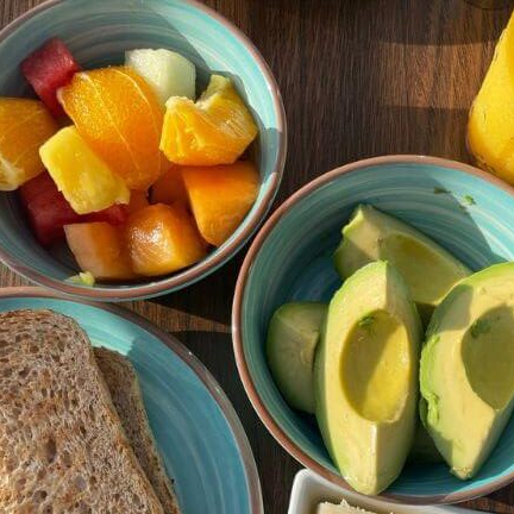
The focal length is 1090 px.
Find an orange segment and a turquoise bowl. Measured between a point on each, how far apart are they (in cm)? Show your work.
Orange segment: at (118, 120), depth ≈ 42.7 cm
Turquoise bowl: at (464, 234), depth ≈ 42.7 cm
Offset in the image plane ≈ 14.2 cm
Depth offset = 42.7 - 42.7 = 0.0 cm
Distance = √(offset in the image plane² + depth offset²) = √(14.2² + 0.0²) = 14.2 cm
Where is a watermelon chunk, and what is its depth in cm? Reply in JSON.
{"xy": [58, 210], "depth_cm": 44.4}
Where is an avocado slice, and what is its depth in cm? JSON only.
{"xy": [369, 377], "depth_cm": 39.6}
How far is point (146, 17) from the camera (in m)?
0.450
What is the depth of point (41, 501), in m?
0.434
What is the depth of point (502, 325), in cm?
39.2
